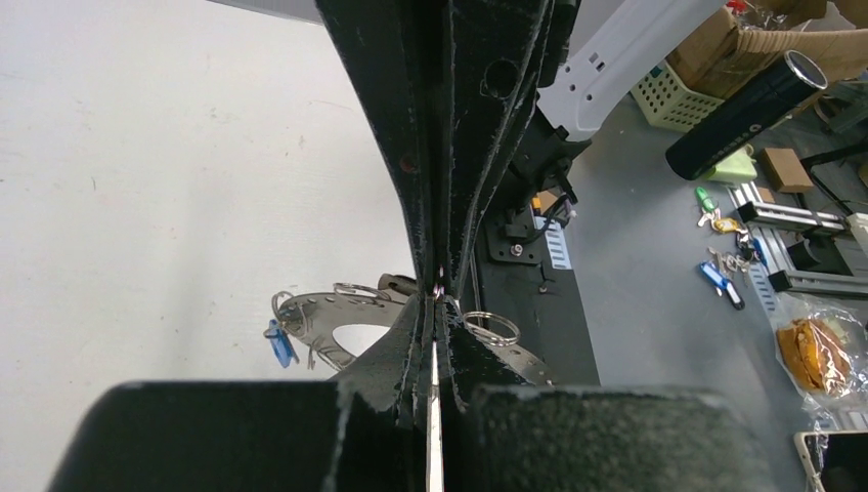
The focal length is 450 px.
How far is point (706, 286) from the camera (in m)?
0.63
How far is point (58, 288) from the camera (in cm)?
35.0
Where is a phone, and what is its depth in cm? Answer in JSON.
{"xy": [833, 451], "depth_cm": 55.2}
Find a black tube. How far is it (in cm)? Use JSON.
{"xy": [790, 79], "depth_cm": 57.0}
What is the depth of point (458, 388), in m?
0.07
